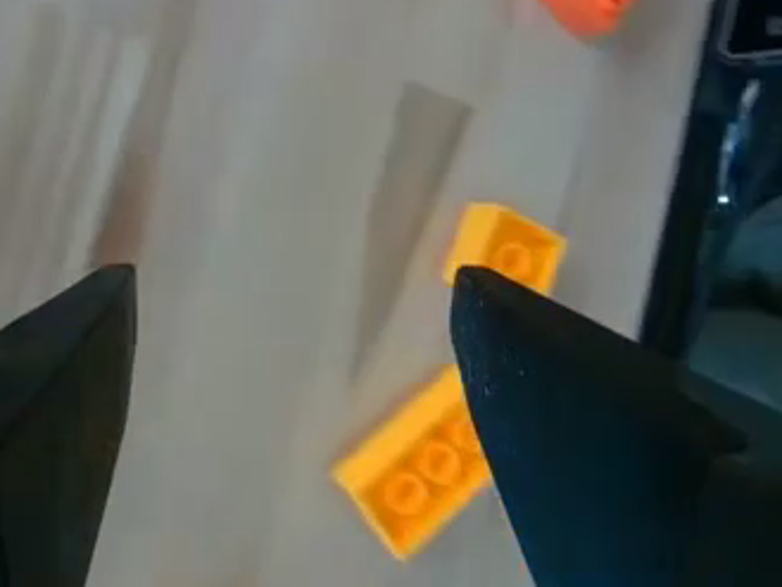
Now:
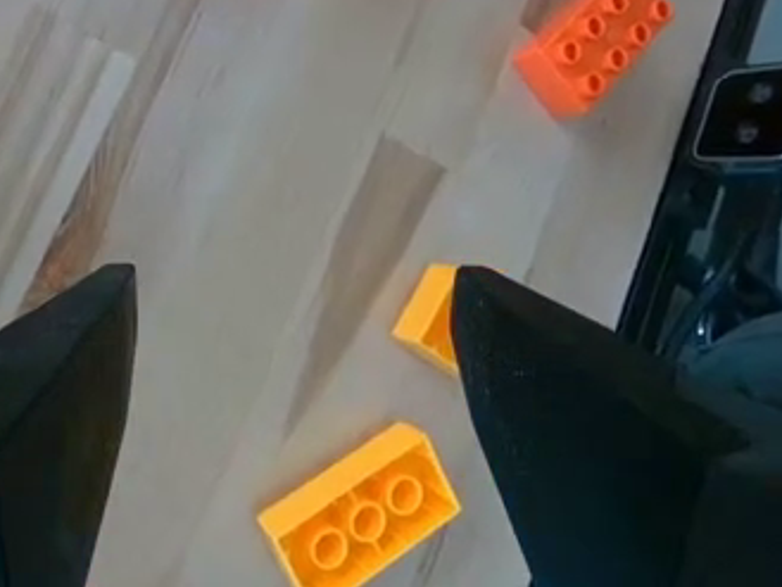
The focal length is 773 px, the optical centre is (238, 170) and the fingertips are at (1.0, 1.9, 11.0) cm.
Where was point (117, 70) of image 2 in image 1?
[132, 61]
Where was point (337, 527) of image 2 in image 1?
[411, 472]
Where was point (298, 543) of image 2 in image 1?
[375, 492]
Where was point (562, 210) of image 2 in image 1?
[594, 135]
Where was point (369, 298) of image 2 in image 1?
[413, 248]
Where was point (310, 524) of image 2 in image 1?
[384, 472]
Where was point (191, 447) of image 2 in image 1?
[259, 417]
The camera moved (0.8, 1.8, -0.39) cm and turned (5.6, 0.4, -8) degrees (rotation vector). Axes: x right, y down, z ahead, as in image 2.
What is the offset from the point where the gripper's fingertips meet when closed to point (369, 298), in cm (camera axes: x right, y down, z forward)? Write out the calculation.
In image 1: (413, 248)
Lens distortion: small
Corrected for the turn = (413, 248) rotated by (-5.6, -0.4, 8) degrees = (392, 349)
Shift in y = 349 − 298 = 51 px
Pixels from centre = 349 − 170 = 179 px
Depth = (focal length × move down − pixels from centre × move ahead) ÷ shift = (773 × 1.8 − 179 × (-0.39)) ÷ 51 = (1391.4 − (-69.81)) ÷ 51 = 1461.21 ÷ 51 = 28.7 cm
Right of the camera = (x − centre x) × depth ÷ focal length = (369 − 238) × 28.7 ÷ 773 = 4.9 cm
Down from the camera = (y − centre y) × depth ÷ focal length = (298 − 170) × 28.7 ÷ 773 = 4.8 cm
From the fingertips = (right, down, depth) − fingertips = (4.9, 4.8, 28.7) − (1.0, 1.9, 11.0) = (3.9, 2.9, 17.7) cm
Between the fingers? no
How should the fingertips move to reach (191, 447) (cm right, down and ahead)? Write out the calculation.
In image 1: (259, 417)
Lens distortion: small
Corrected for the turn = (259, 417) rotated by (-5.6, -0.4, 8) degrees = (213, 503)
Shift in y = 503 − 447 = 56 px
Pixels from centre = 503 − 170 = 333 px
Depth = (focal length × move down − pixels from centre × move ahead) ÷ shift = (773 × 1.8 − 333 × (-0.39)) ÷ 56 = (1391.4 − (-129.87)) ÷ 56 = 1521.27 ÷ 56 = 27.2 cm
Right of the camera = (x − centre x) × depth ÷ focal length = (191 − 238) × 27.2 ÷ 773 = -1.7 cm
Down from the camera = (y − centre y) × depth ÷ focal length = (447 − 170) × 27.2 ÷ 773 = 9.7 cm
From the fingertips = (right, down, depth) − fingertips = (-1.7, 9.7, 27.2) − (1.0, 1.9, 11.0) = (-2.7, 7.8, 16.2) cm
Between the fingers? no
